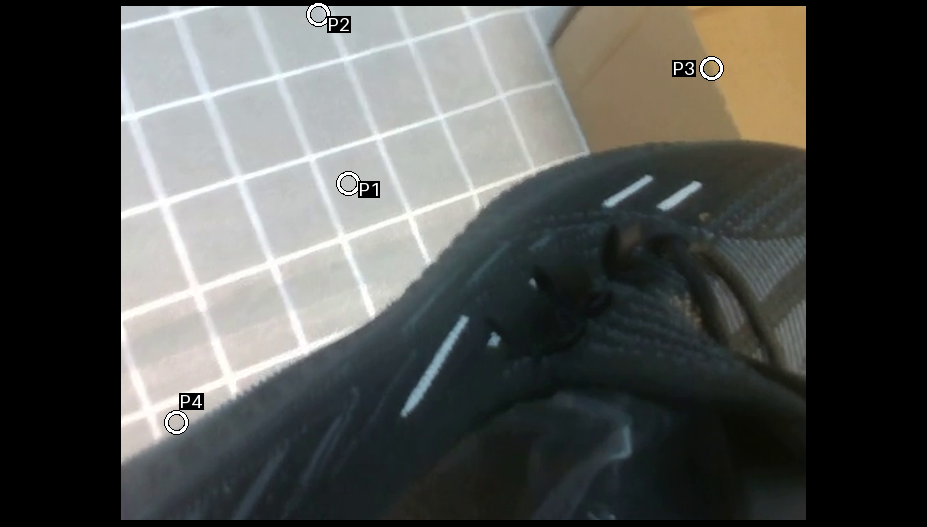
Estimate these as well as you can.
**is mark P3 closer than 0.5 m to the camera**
yes

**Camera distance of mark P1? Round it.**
approx. 0.41 m

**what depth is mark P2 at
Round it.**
approx. 0.43 m

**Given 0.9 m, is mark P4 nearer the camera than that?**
yes

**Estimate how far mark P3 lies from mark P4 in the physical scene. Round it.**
approx. 0.30 m

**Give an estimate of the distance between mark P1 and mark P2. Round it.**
approx. 0.10 m

